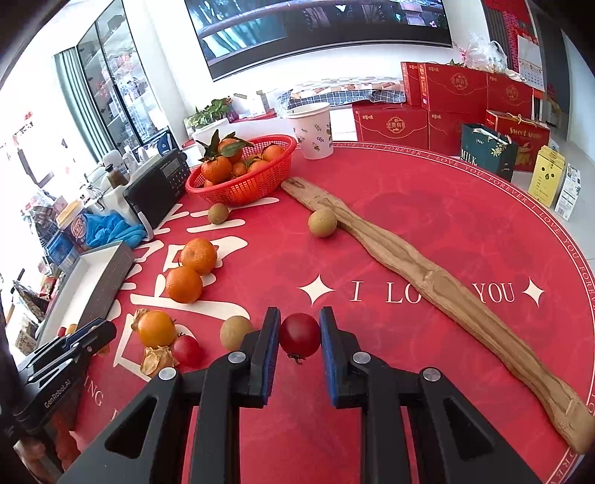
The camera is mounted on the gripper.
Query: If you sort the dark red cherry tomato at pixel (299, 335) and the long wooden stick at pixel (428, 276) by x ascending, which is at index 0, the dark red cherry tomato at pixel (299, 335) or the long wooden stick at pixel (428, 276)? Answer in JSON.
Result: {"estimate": "the dark red cherry tomato"}
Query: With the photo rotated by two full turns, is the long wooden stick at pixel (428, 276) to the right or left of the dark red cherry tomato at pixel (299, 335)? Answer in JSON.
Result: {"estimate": "right"}
